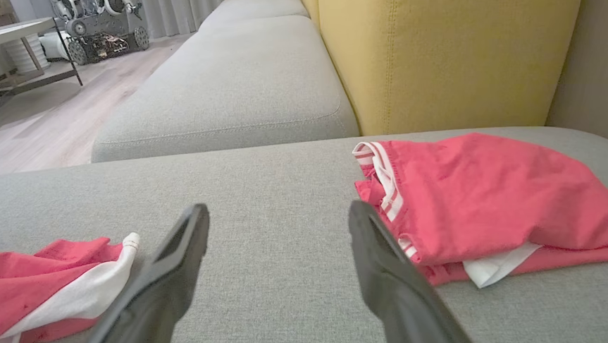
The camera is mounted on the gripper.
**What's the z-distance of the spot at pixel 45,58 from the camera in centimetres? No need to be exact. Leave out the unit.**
308

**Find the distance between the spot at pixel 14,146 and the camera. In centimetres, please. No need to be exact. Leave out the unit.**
158

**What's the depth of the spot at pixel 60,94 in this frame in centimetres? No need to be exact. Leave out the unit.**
226

